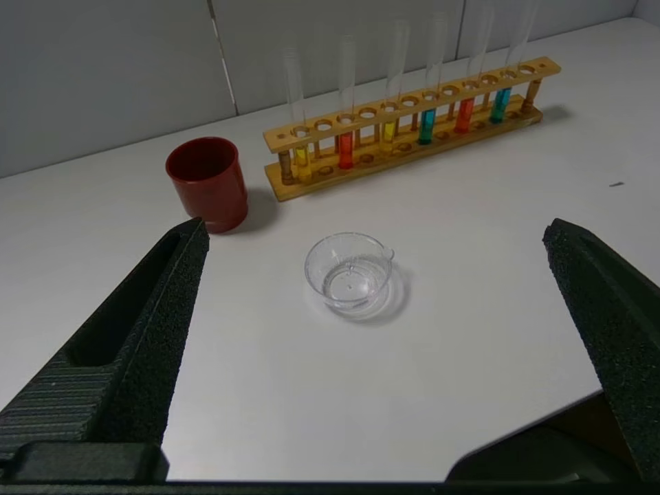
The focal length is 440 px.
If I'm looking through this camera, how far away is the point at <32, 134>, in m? ~0.625 meters
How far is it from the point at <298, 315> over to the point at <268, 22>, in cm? ~42.2 centimeters
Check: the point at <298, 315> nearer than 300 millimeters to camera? Nope
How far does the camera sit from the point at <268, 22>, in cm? ~62.1 centimeters
